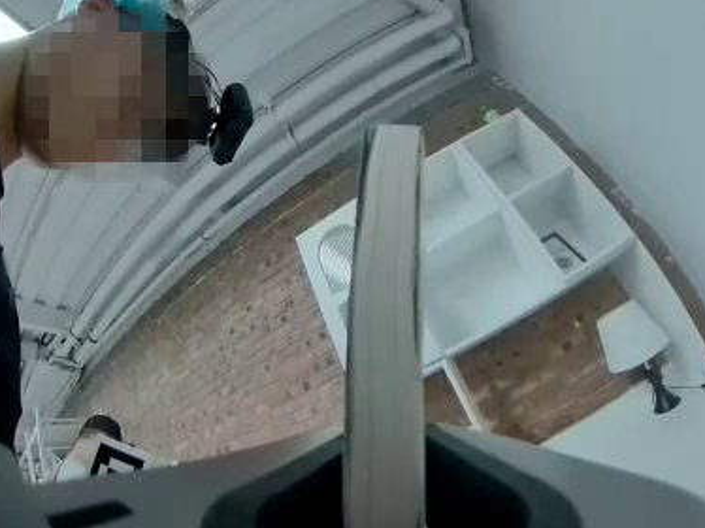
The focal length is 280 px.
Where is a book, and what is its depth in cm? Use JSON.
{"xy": [391, 353], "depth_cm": 7.7}
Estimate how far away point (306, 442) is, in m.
0.085
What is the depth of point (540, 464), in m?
0.069
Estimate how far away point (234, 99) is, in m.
0.258
